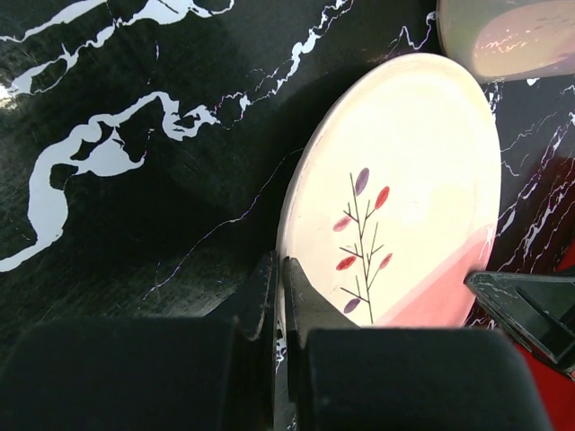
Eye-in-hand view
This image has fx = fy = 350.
in the picture how much farther away the spot at x=522, y=307 is than the spot at x=318, y=44
Use inches. Digits only.
3.9
Checking: how far is the spot at x=502, y=65 from my camera right now in inches? Digits only.
7.7
From the camera's point of view, is the spot at x=52, y=272 or the spot at x=274, y=152 farther away?
spot at x=274, y=152
Relative to the camera, is the spot at x=520, y=341 farther off than the spot at x=418, y=159? Return a boolean.
True
